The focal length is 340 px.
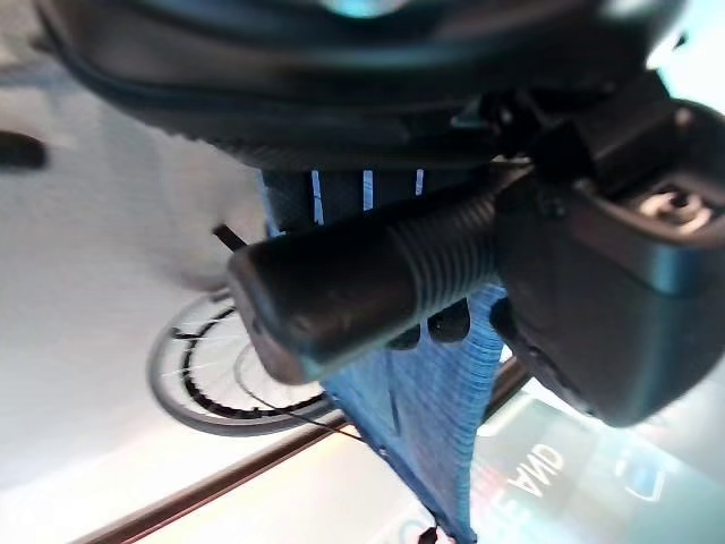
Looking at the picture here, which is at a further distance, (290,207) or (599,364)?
(290,207)

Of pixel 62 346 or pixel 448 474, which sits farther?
pixel 62 346

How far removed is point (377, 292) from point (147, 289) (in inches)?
31.77

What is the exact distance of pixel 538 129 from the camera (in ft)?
0.214

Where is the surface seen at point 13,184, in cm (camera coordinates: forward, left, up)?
(52.7, 57.5, 15.7)

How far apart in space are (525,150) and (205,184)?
0.778 meters

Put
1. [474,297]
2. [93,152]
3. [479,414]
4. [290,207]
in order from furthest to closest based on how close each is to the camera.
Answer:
[93,152], [479,414], [474,297], [290,207]

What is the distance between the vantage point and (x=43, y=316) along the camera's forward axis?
0.625 metres

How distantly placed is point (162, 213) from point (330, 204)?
0.720 meters

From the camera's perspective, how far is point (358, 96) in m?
0.059

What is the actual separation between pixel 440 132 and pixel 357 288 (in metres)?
0.038

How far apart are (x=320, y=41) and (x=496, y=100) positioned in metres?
0.038

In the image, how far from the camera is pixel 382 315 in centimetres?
7.7

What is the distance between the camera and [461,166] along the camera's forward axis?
0.276ft

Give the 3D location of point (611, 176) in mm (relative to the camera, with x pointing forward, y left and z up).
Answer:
(59, -39, 19)

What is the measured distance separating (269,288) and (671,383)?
0.081 meters

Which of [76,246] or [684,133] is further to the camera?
[76,246]

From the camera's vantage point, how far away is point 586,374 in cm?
7.5

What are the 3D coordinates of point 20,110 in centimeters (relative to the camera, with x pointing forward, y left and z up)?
(50.0, 53.7, 26.0)

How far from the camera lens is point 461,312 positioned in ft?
0.411

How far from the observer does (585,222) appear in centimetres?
6.1

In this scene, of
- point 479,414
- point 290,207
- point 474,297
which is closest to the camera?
point 290,207

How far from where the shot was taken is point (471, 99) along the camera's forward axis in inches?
2.51
